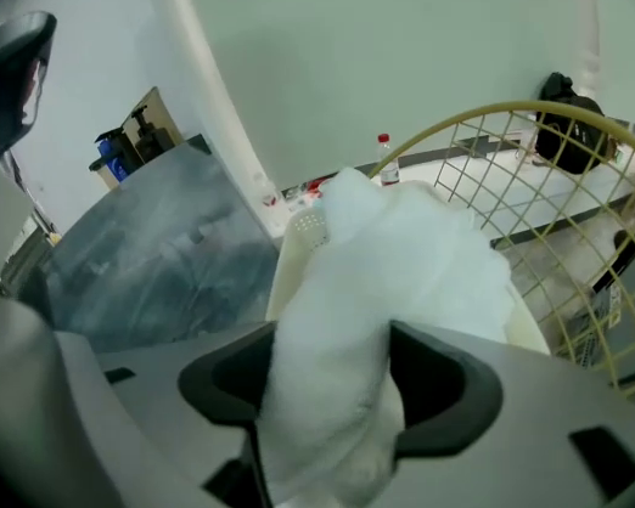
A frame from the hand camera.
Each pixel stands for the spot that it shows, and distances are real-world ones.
Question: Between the spot at [387, 102] and the spot at [466, 182], what's the distance?
Answer: 414 mm.

Question: What distance separates the spot at [468, 133] from the camera?
Answer: 493 mm.

Question: The spot at [364, 161] — depth?
Answer: 616 mm.

Question: distance camera the spot at [292, 96]
Answer: 461 mm.

Question: Along the viewing direction, how far away is the spot at [466, 182]?
Answer: 522 mm.

